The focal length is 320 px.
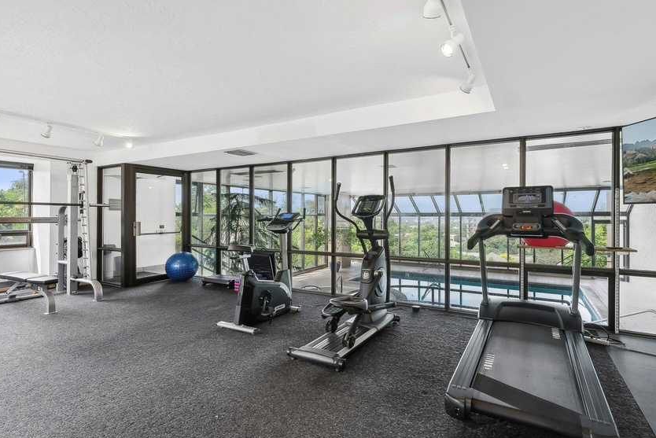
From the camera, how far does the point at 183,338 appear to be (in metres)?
3.74

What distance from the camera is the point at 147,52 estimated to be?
2.65m

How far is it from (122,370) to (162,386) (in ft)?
1.82

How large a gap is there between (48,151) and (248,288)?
17.0 feet

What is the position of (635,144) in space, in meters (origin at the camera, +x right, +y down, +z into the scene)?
(3.12, -0.76, 3.00)

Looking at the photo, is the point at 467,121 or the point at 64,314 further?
the point at 64,314

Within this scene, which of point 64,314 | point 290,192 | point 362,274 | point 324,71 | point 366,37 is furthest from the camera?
point 290,192

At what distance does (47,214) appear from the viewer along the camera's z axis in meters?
6.48

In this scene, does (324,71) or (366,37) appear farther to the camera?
(324,71)

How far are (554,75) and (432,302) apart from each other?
3.38 metres

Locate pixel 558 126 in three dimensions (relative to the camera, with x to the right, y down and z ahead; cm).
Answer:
(263, -106, 344)

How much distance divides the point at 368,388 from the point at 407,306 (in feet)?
7.69

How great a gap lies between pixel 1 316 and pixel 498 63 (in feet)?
21.4

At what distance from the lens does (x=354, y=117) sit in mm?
3827

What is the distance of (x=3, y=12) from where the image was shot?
2195 millimetres

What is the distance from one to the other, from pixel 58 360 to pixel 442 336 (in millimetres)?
3768

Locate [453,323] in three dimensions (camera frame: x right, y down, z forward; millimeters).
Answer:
(1592, 1309, 3977)

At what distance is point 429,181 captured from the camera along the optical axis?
4.92 meters

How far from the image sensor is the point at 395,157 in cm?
501

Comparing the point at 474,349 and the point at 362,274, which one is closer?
the point at 474,349

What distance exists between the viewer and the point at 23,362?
326 cm

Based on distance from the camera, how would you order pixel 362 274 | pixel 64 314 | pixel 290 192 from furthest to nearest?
pixel 290 192, pixel 64 314, pixel 362 274

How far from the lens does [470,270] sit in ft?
14.3
